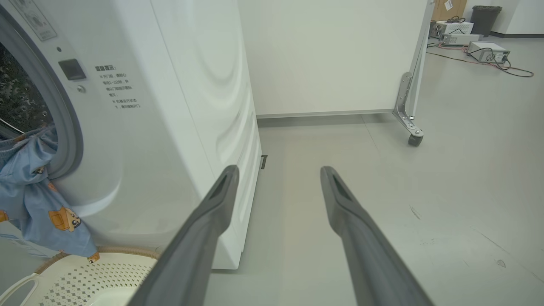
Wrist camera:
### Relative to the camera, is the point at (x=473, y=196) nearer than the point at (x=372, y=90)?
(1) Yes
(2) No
(1) Yes

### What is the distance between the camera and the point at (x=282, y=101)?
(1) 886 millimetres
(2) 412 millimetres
(1) 886 millimetres

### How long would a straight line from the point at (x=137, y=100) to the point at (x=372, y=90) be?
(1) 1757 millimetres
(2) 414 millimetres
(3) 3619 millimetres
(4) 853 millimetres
(4) 853 millimetres

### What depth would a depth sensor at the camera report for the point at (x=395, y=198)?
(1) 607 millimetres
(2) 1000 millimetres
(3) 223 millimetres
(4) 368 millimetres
(1) 607 millimetres

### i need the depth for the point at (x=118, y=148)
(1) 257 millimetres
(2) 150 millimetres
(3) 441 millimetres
(1) 257 millimetres

